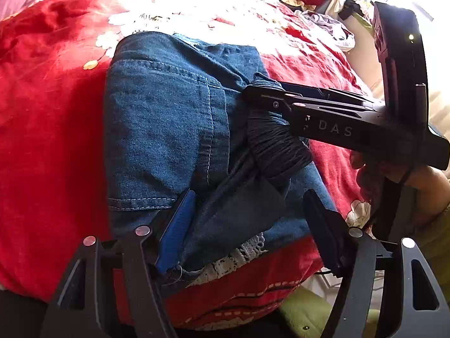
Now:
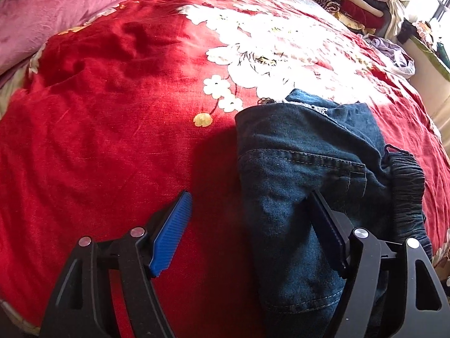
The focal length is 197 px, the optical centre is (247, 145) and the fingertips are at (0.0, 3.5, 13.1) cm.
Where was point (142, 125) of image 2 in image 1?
[47, 74]
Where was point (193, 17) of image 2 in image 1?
out of view
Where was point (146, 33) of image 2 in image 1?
[66, 9]
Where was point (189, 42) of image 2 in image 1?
[97, 11]
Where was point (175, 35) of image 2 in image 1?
[86, 7]
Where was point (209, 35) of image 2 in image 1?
[116, 4]
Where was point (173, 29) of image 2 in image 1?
[86, 3]
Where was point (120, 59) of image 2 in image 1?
[44, 32]
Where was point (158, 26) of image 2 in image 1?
[76, 2]
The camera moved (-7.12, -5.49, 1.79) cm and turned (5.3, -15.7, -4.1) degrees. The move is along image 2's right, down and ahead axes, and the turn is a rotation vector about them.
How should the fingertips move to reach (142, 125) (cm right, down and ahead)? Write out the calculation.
In image 1: (47, 74)
Lens distortion: too large to triangulate
Estimated depth ≈ 14.3 cm
Right of the camera ≈ -8.6 cm
Down from the camera ≈ -1.6 cm
Offset = (right, down, depth) - fingertips = (-8.6, -1.6, 14.3) - (0.0, 3.5, 13.1) = (-8.6, -5.1, 1.2) cm
Between the fingers? no
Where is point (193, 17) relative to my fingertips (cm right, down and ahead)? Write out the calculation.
In image 1: out of view, so can't triangulate
Estimated depth ≈ 23.7 cm
Right of the camera ≈ -8.0 cm
Down from the camera ≈ -18.7 cm
Offset = (right, down, depth) - fingertips = (-8.0, -18.7, 23.7) - (0.0, 3.5, 13.1) = (-8.0, -22.2, 10.6) cm
Between the fingers? no
